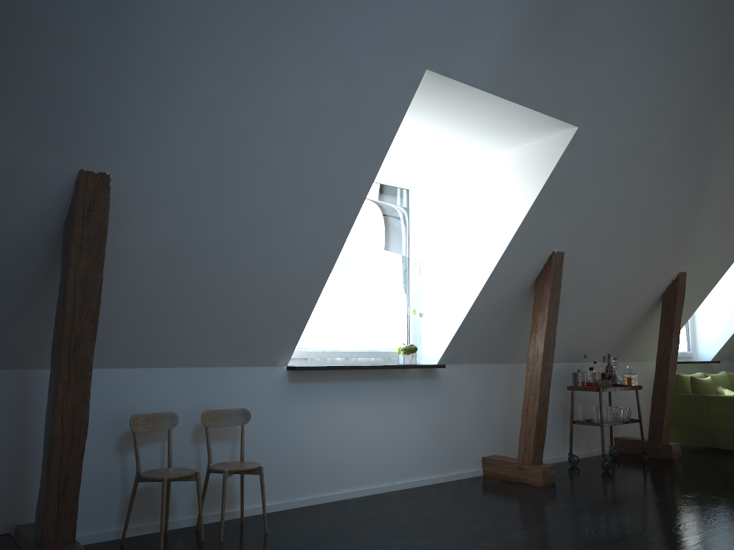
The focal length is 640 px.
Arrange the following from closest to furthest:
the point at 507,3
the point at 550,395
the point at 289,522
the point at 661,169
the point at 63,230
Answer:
the point at 63,230, the point at 507,3, the point at 289,522, the point at 661,169, the point at 550,395

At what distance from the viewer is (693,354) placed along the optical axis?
8.49 metres

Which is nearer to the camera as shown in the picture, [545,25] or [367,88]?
[367,88]

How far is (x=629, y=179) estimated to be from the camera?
16.5 ft

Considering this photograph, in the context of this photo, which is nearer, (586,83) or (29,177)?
(29,177)

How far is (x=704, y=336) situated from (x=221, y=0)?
7923mm

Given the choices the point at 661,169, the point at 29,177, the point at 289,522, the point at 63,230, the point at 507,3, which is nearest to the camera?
the point at 29,177

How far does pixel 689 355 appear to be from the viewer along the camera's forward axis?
27.6ft

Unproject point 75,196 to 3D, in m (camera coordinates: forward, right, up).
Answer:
(2.91, -1.33, 0.36)

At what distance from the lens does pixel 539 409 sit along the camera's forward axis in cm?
512

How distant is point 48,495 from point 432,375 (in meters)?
3.06

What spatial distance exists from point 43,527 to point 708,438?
6.50m

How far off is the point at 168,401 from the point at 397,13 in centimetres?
256

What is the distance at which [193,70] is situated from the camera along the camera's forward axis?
287cm

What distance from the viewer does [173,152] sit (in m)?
3.06

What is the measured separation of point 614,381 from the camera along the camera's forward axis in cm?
598

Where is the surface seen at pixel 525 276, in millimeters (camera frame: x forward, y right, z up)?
(5125, 1274, -14)

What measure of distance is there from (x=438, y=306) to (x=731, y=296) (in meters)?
5.06

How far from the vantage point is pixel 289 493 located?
4285 millimetres

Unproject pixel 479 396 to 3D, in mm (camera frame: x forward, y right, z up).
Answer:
(5539, 977, -1059)

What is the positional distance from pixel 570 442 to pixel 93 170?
191 inches

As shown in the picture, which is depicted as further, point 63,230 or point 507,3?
point 507,3

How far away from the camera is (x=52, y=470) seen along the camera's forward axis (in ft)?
9.51
